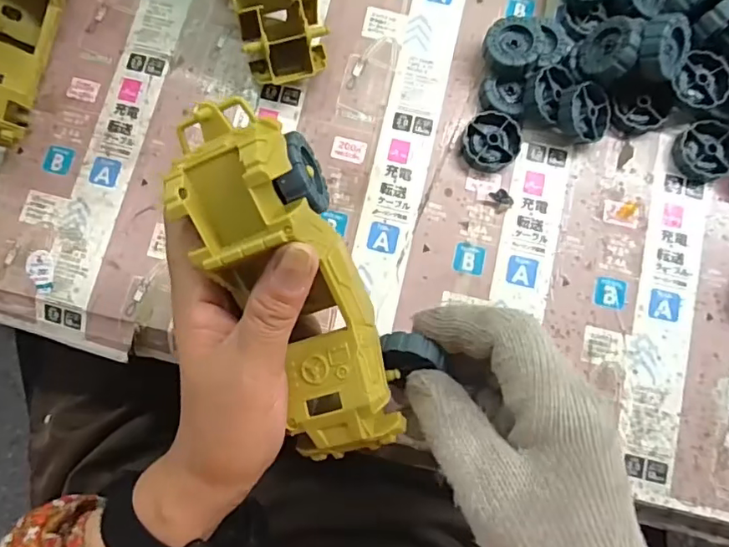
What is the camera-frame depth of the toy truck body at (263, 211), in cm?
24.0
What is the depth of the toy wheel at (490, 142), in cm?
36.6
